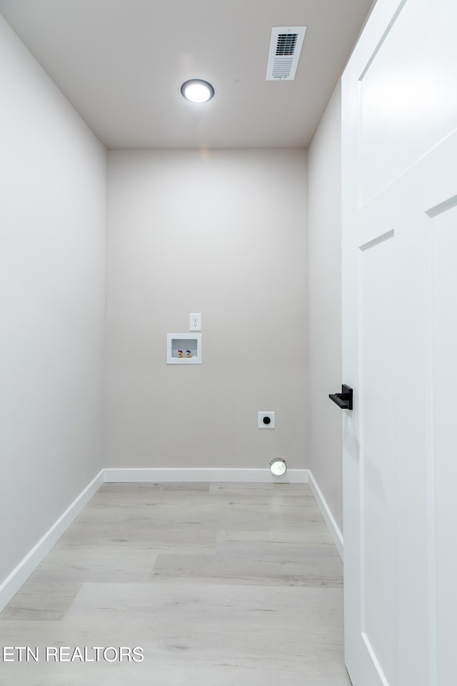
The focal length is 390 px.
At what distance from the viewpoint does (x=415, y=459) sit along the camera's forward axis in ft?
2.72

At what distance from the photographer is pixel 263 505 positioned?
97.0 inches

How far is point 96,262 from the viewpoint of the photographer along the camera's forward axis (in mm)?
2648

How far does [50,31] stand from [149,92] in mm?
553

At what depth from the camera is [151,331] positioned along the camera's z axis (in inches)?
112

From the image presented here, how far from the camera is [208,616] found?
152 cm

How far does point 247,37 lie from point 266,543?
2.43m

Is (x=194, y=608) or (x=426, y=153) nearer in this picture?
(x=426, y=153)

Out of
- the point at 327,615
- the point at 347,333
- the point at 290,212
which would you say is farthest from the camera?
the point at 290,212

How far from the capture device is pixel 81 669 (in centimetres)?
129

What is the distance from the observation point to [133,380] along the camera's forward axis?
2.85m

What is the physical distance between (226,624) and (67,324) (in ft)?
5.44

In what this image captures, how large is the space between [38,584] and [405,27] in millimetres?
2324

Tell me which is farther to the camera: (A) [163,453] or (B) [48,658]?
(A) [163,453]

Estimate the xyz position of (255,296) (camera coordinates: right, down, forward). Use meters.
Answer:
(0.20, -0.34, 2.82)

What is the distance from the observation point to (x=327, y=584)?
1710mm

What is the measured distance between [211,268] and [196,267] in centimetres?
12

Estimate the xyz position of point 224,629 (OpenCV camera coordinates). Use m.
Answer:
(-0.01, 1.08, 1.45)

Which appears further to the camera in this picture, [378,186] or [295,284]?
[295,284]

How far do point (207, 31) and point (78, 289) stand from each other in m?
1.48

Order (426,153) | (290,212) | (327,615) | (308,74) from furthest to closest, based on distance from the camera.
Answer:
(290,212)
(308,74)
(327,615)
(426,153)

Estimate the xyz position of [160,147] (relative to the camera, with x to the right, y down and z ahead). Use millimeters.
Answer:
(-490, -1402, 2771)

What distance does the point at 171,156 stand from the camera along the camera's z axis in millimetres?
2803
